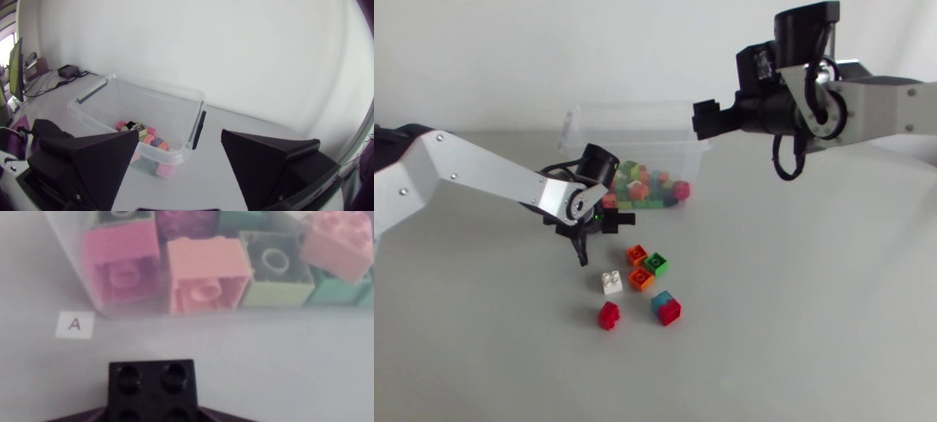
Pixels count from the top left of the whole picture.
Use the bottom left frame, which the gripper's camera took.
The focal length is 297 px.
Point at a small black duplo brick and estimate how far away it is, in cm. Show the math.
Location: (153, 398)
Edge pixels: (107, 405), (196, 401)
Size in pixels = √((196 − 107)² + (405 − 401)²) = 89 px
Physical size ≈ 3.1 cm
Distance = focal length × physical size ÷ size in pixels = 297 × 3.1 ÷ 89 = 10.3 cm
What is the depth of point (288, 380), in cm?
12.1
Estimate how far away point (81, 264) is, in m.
0.107
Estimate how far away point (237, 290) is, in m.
0.121
